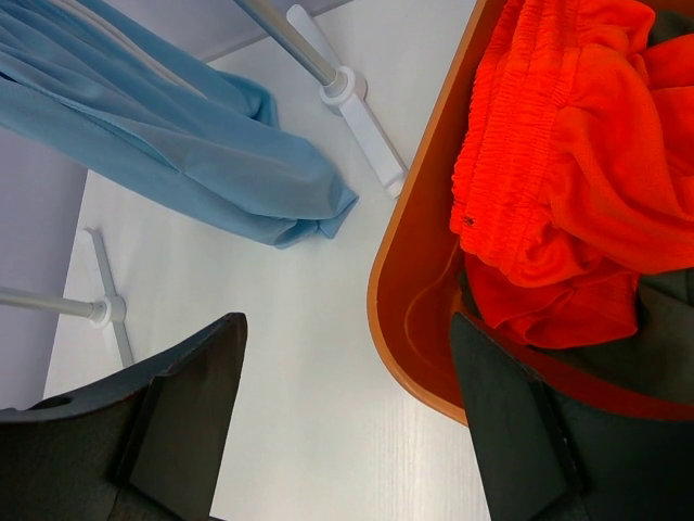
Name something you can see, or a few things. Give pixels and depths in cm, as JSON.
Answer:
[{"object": "orange bin", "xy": [416, 271], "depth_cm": 33.9}, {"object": "orange tub", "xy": [407, 293], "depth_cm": 33.1}, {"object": "white table", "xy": [293, 413], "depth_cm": 49.9}]

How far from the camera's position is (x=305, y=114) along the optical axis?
60.0cm

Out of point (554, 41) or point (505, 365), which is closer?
point (505, 365)

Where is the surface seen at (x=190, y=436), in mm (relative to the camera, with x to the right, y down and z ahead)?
(-38, 40, 99)

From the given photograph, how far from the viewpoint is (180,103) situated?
0.413m

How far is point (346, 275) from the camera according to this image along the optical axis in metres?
0.506

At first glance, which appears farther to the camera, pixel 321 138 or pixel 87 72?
pixel 321 138

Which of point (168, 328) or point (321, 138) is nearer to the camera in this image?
point (321, 138)

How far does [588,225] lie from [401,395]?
26.6cm

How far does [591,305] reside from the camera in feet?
0.985

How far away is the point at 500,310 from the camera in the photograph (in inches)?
12.72

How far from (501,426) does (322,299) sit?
420mm

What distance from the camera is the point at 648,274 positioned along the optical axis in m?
0.257

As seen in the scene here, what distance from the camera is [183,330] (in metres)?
0.620

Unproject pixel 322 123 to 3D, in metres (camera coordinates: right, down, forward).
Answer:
(-0.039, -0.194, 0.579)

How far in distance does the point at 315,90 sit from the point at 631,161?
0.469 meters

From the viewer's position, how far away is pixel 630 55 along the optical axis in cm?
26.8

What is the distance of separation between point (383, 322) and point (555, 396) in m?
0.219
